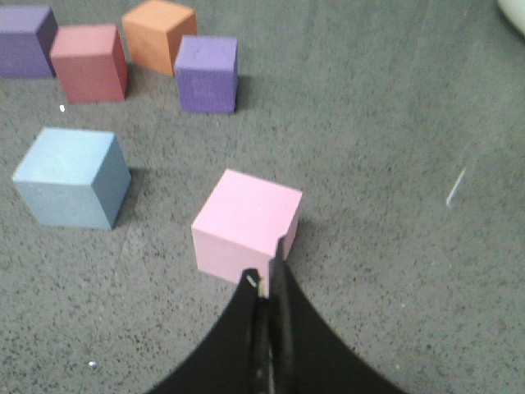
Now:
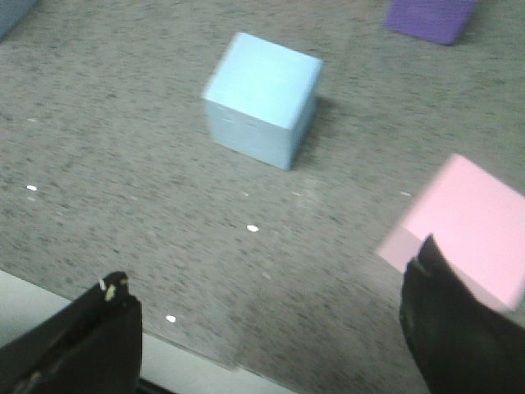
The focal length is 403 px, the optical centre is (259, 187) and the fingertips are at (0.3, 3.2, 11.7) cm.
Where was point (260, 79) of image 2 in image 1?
[63, 156]
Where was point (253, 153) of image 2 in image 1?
[75, 222]
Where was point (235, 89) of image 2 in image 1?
[42, 168]
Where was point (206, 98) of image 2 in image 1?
[17, 181]
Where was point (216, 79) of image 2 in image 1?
[24, 164]
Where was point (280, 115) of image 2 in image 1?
[83, 176]
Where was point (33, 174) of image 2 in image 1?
out of view
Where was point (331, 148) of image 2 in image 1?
[150, 203]
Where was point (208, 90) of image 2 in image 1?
[19, 174]
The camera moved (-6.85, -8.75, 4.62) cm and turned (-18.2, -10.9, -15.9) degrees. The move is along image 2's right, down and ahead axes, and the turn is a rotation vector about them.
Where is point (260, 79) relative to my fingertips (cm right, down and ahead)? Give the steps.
In image 1: (63, 156)
Lens distortion: small
Without the rotation = (63, 156) rotated by (18.2, 10.9, 15.9) degrees = (170, -18)
Parallax in y = -18 - 79 = -97 px
Pixels from centre = -18 - 187 = -205 px
Depth = (focal length * move down - pixels from centre * move ahead) / parallax = (403 * (-8.75) - (-205) * 4.62) / (-97) = (-3526.25 - (-947.1)) / (-97) = -2579.15 / (-97) = 26.6 cm
Right of the camera = (x - centre x) * depth / focal length = (260 - 259) * 26.6 / 403 = 0.1 cm
Down from the camera = (y - centre y) * depth / focal length = (79 - 187) * 26.6 / 403 = -7.1 cm
Offset = (right, down, depth) - fingertips = (0.1, -7.1, 26.6) - (0.3, 3.2, 11.7) = (-0.2, -10.3, 14.9) cm
Between the fingers? no
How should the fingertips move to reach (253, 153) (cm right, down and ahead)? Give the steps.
In image 1: (75, 222)
Lens distortion: small
Without the rotation = (75, 222) rotated by (18.2, 10.9, 15.9) degrees = (171, 55)
Parallax in y = 55 - 153 = -98 px
Pixels from centre = 55 - 187 = -132 px
Depth = (focal length * move down - pixels from centre * move ahead) / parallax = (403 * (-8.75) - (-132) * 4.62) / (-98) = (-3526.25 - (-609.84)) / (-98) = -2916.41 / (-98) = 29.8 cm
Right of the camera = (x - centre x) * depth / focal length = (253 - 259) * 29.8 / 403 = -0.4 cm
Down from the camera = (y - centre y) * depth / focal length = (153 - 187) * 29.8 / 403 = -2.5 cm
Offset = (right, down, depth) - fingertips = (-0.4, -2.5, 29.8) - (0.3, 3.2, 11.7) = (-0.7, -5.7, 18.1) cm
Between the fingers? no
